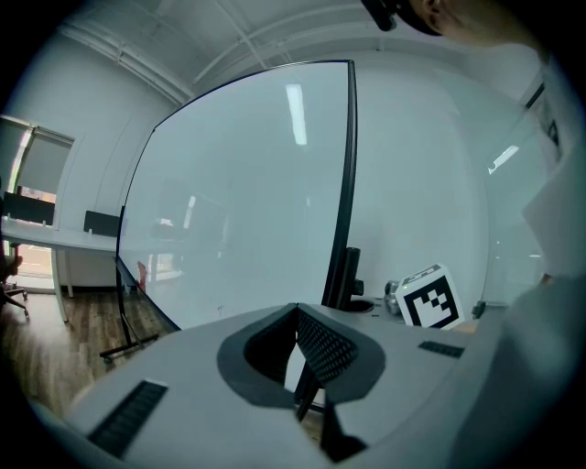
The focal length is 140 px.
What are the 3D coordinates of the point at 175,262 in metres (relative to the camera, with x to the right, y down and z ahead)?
(-0.573, 0.137, 0.543)

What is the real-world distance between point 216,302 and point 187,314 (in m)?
0.212

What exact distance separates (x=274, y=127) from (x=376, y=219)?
2.168ft

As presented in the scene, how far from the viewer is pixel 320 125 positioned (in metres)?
0.577

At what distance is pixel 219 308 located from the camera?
0.539m

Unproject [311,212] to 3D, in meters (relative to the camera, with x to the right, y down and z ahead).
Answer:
(0.076, -0.089, 0.567)

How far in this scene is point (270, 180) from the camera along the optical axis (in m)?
0.558

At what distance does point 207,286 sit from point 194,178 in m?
0.514

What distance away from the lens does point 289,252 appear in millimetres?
551

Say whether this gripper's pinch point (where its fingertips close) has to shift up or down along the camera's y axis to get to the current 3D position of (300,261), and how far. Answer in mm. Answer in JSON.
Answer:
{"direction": "down", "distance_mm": 57}

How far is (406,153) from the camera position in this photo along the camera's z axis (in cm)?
60.9

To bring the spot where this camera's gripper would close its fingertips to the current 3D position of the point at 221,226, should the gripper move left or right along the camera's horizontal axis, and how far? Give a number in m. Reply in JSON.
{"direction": "left", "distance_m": 0.316}

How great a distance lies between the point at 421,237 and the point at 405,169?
0.389m

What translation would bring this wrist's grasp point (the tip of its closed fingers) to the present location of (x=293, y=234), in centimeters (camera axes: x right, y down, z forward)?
(-0.9, -5.1, 44.4)

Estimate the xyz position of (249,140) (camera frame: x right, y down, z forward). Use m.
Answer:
(-0.205, -0.437, 0.556)

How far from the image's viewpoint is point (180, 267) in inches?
21.32

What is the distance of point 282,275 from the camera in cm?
54.8

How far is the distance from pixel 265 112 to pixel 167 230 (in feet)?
2.592

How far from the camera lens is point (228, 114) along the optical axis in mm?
569

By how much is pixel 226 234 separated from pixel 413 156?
1097 mm

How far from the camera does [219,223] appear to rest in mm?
548

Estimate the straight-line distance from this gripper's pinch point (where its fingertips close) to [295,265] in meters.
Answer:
0.447
